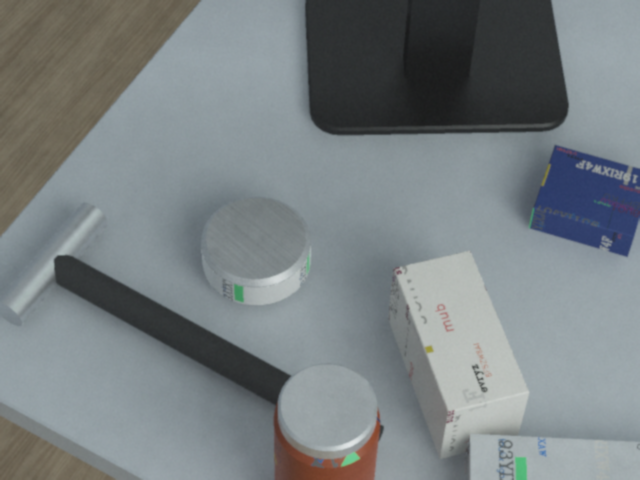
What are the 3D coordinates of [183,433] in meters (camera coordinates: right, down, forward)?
(-0.100, 0.142, 1.136)

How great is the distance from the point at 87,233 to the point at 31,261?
0.161ft

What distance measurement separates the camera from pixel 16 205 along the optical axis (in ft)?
7.933

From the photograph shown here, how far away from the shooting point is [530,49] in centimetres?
134.4

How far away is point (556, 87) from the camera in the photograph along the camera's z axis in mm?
1320

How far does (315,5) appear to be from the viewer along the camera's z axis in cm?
136.9

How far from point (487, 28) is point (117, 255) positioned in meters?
0.388

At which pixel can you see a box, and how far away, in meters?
(588, 201), 1.227 meters

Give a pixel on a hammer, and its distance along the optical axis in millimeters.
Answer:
(130, 306), 1169 millimeters

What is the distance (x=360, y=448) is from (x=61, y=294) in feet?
1.056

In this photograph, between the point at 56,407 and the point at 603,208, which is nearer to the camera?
the point at 56,407

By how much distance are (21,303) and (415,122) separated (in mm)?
361

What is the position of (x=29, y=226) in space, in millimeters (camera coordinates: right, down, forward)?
(-233, -11, 1239)

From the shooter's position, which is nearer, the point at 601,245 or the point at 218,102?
the point at 601,245

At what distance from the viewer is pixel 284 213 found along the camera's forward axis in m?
1.208

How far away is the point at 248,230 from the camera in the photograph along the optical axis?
1198mm

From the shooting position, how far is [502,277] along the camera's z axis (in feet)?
4.001

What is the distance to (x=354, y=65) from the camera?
1.330m

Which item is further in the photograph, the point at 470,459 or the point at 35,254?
the point at 35,254
